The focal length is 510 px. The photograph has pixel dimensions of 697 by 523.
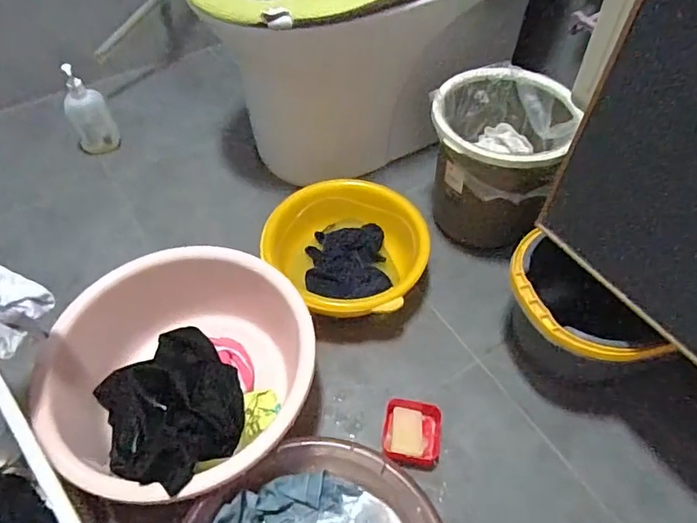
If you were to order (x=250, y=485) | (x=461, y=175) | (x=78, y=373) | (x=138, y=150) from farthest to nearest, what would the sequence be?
(x=138, y=150) → (x=461, y=175) → (x=78, y=373) → (x=250, y=485)

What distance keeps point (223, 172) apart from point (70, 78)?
36.3 cm

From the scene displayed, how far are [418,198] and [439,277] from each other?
26.0cm

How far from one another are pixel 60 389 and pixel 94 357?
67 mm

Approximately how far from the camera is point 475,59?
112.7 cm

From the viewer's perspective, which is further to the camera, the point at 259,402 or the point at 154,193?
the point at 154,193

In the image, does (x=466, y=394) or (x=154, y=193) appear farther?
(x=154, y=193)

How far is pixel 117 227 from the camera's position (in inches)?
43.90

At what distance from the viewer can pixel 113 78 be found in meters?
1.38

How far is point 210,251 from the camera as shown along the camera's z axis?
32.91 inches

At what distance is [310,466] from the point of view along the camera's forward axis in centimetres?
70.2

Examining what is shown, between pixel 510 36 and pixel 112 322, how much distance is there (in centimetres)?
99.0

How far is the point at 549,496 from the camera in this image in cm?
75.7

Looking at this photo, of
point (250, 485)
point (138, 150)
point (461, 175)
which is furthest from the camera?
point (138, 150)

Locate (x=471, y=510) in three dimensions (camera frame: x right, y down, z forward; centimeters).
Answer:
(18.2, 36.7, 74.5)

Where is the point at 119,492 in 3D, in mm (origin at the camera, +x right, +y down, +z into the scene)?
(-271, 274, 599)

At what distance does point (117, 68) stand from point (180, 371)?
96.9 cm

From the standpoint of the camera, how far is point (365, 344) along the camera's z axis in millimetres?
896

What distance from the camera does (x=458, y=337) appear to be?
0.90 metres

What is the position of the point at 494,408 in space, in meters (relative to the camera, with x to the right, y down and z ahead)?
(0.242, 0.243, 0.840)

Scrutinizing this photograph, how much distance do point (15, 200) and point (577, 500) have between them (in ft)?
4.17

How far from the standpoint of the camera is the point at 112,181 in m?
1.23
